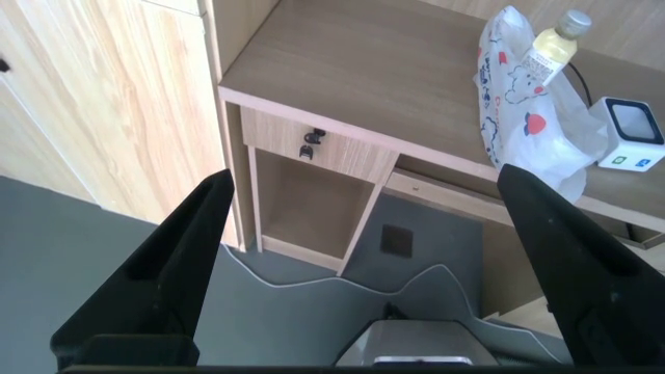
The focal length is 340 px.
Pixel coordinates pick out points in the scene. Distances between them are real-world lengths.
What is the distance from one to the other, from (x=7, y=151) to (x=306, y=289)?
2.982 ft

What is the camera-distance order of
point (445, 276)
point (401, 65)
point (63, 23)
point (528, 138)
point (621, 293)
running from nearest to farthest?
point (621, 293) < point (528, 138) < point (63, 23) < point (401, 65) < point (445, 276)

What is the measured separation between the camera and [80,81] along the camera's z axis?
60.2cm

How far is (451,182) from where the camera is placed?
0.63 m

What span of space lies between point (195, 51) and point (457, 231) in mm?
1114

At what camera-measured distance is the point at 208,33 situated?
47.6cm

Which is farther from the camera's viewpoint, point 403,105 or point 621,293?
point 403,105

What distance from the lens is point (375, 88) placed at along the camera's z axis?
598 millimetres

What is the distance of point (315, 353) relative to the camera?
100.0cm

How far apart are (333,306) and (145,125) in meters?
0.74

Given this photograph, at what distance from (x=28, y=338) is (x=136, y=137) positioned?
0.69 metres

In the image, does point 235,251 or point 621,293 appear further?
point 235,251

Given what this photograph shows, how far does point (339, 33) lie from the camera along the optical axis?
2.218ft

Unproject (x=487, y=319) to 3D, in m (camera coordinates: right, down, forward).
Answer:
(0.514, 0.402, 1.110)

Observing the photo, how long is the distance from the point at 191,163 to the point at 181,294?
2.285ft

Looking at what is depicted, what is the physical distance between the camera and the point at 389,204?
1325mm

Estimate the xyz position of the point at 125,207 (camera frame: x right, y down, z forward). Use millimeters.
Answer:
(-609, 29, 990)

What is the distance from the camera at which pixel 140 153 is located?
2.428 feet

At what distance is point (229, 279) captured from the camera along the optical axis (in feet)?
3.54

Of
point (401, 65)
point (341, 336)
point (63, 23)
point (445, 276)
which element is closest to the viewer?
point (63, 23)

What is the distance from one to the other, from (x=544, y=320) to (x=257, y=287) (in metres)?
0.89

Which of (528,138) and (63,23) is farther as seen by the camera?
(63,23)

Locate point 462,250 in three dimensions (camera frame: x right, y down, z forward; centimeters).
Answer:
(48.6, 20.0, 125.2)
